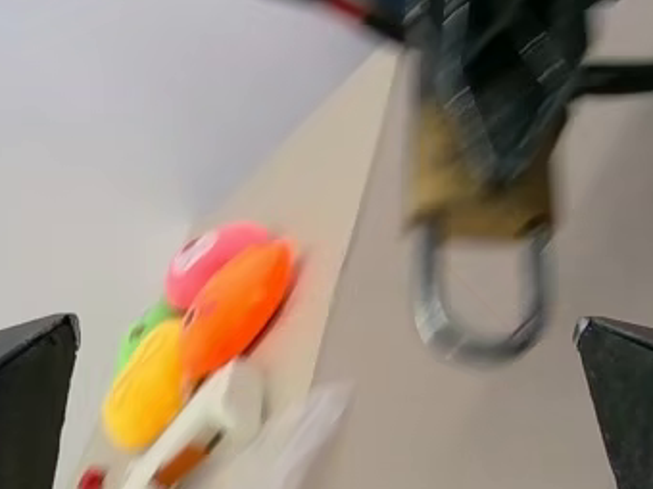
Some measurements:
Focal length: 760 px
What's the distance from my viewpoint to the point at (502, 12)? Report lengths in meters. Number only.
0.119
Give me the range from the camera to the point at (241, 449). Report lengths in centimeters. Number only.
39.9
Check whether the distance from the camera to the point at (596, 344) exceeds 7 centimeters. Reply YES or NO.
YES
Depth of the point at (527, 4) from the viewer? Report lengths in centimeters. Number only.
12.0
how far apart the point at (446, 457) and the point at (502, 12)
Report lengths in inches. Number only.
7.3
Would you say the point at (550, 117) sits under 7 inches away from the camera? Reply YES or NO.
YES
